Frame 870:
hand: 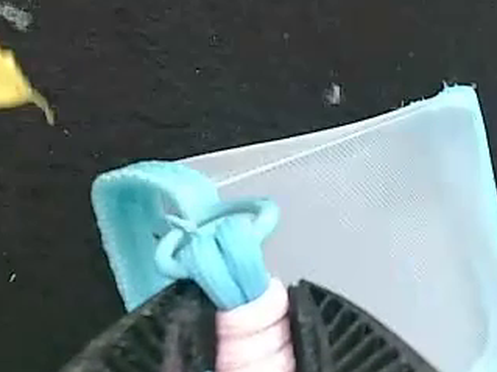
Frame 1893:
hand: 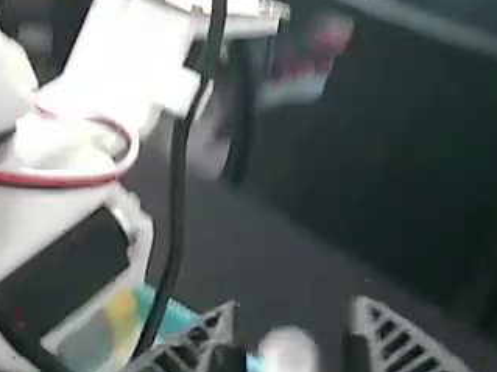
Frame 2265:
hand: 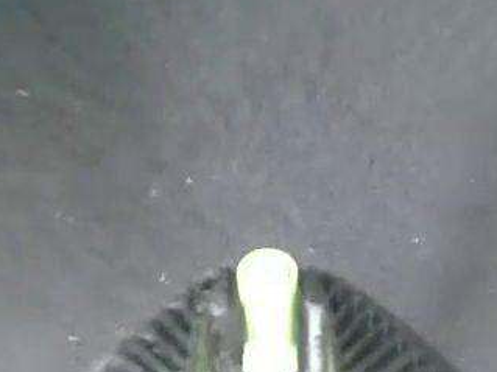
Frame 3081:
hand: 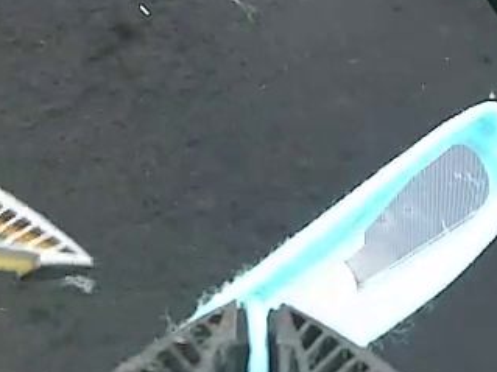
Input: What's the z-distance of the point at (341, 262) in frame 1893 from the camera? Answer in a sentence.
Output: The distance from the camera to the point at (341, 262) in frame 1893 is 22.1 inches.
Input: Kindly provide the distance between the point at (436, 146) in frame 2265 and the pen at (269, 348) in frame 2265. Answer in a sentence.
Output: The segment joining the point at (436, 146) in frame 2265 and the pen at (269, 348) in frame 2265 has a length of 3.2 inches.
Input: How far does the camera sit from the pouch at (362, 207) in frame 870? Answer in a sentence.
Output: Seen from the camera, the pouch at (362, 207) in frame 870 lies at a depth of 11.0 inches.
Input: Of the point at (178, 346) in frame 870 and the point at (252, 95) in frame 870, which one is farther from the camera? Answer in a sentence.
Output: As for the point at (252, 95) in frame 870 and the point at (178, 346) in frame 870, the farther away is the point at (252, 95) in frame 870.
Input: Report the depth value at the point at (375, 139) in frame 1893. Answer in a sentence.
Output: The point at (375, 139) in frame 1893 sits 28.3 inches from the camera.
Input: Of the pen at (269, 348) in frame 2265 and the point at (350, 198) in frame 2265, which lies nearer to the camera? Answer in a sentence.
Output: Between the pen at (269, 348) in frame 2265 and the point at (350, 198) in frame 2265, the one that comes first in depth is the pen at (269, 348) in frame 2265.
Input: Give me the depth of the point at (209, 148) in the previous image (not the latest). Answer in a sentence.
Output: The camera's distance to the point at (209, 148) in the previous image (not the latest) comes out to 7.6 inches.
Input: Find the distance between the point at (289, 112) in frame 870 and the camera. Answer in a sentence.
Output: The camera's distance to the point at (289, 112) in frame 870 comes out to 12.3 inches.
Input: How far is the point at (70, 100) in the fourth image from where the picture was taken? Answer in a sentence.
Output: Along the camera's viewing axis, the point at (70, 100) in the fourth image is 16.0 inches out.
